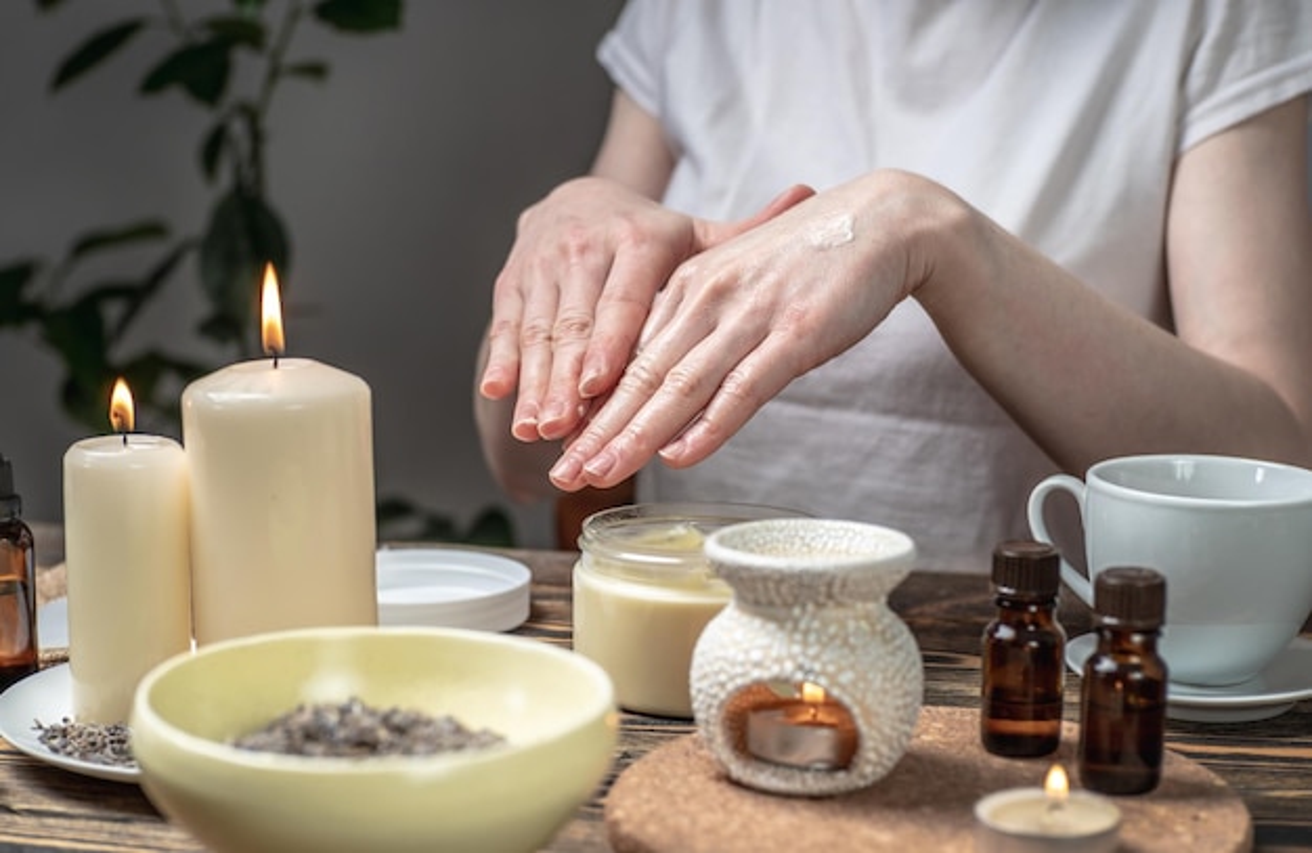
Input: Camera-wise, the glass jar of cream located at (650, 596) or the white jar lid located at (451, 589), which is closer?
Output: glass jar of cream
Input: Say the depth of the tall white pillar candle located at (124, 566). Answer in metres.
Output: 0.887
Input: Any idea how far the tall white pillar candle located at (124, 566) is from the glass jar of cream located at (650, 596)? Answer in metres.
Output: 0.187
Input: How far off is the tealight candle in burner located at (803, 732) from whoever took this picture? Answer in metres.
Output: 0.815
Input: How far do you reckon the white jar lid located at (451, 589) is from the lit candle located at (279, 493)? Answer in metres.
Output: 0.199
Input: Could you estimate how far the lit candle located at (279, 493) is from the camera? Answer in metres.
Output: 0.876
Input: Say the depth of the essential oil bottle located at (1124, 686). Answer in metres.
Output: 0.823
